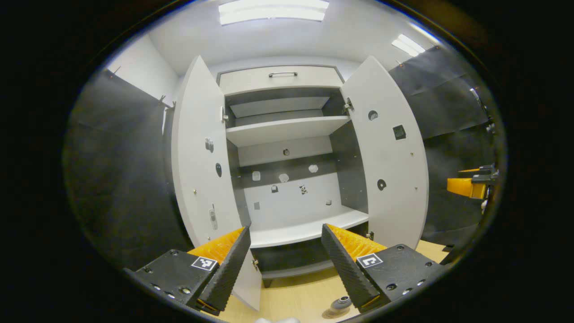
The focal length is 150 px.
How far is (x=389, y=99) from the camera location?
271mm

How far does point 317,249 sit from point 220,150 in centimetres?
63.6

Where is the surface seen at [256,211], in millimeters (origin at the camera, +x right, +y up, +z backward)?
(-147, -260, -648)

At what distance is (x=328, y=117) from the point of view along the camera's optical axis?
49.0 cm

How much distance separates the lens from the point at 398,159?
29.2 cm

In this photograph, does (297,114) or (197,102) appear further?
(297,114)

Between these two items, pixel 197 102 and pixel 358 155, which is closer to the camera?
pixel 197 102

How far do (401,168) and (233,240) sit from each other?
39.3 cm

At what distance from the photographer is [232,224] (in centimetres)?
31.6

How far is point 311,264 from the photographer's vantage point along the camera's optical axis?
1.453 feet

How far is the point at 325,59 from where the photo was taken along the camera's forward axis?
1.265m

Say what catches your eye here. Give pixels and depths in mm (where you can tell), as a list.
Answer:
- coaster [330, 314]
- open cabinet [287, 179]: 686 mm

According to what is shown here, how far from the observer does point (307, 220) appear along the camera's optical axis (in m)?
0.579

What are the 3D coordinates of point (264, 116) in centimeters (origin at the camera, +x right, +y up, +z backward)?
(-11.3, 27.5, -69.8)

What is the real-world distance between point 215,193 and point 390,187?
455 millimetres

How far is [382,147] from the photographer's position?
0.348 meters

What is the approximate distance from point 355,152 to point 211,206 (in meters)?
0.513

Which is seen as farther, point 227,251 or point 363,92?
point 363,92
